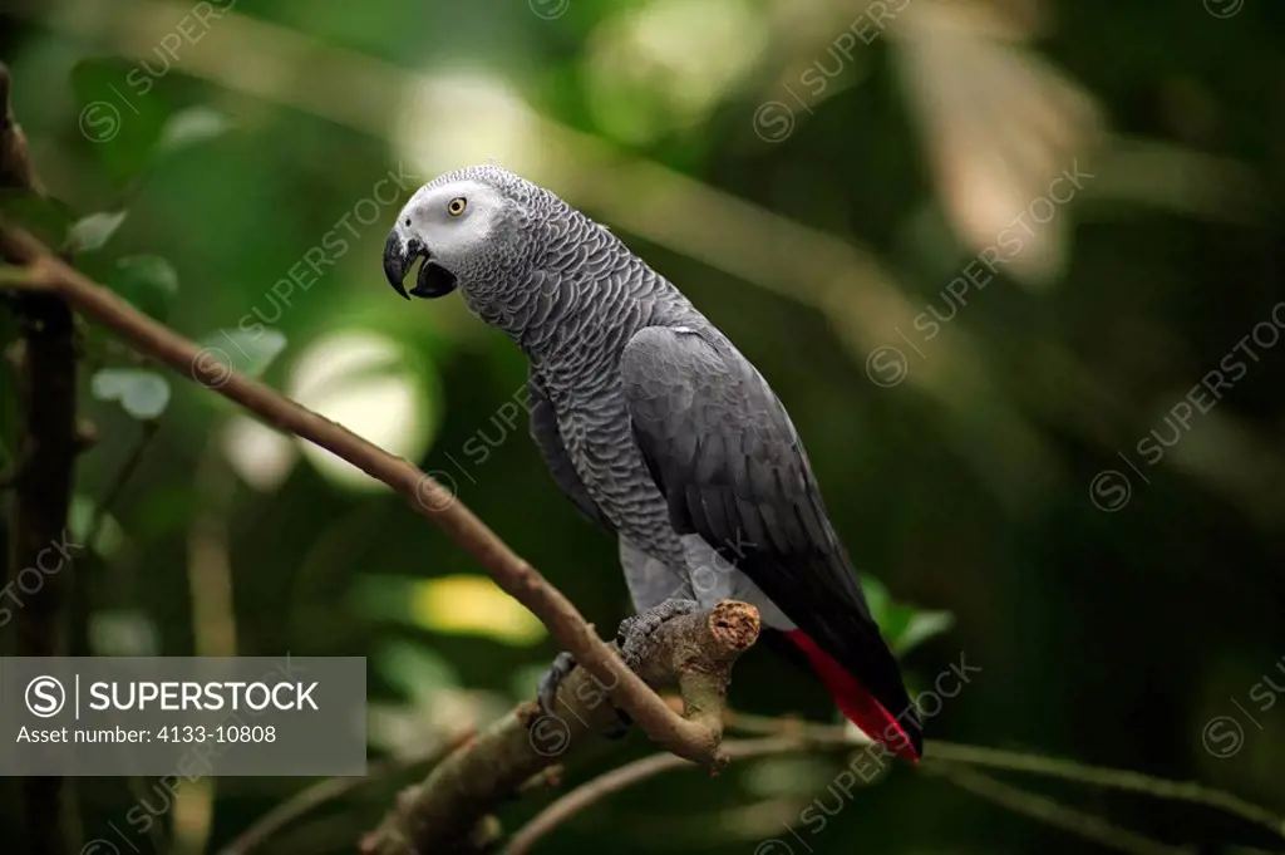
### From where this photo was taken, how far away is the grey parrot (cm)? Digits only.
68.2

### How much greater is the camera distance to the spot at pixel (621, 91) than to the spot at pixel (615, 438) (cm)? Digits only.
20.7

### Next, the distance between the grey parrot near (655, 428) and the spot at pixel (753, 430). Use cm. Digits only.
4.1

### Tell me the distance from the viewpoint to the spot at pixel (753, 430). Use cm. Digits only.
68.7

### Tell me how far it is between the spot at pixel (699, 505) and the spot at pixel (615, 438). Use cm. Digits only.
5.0

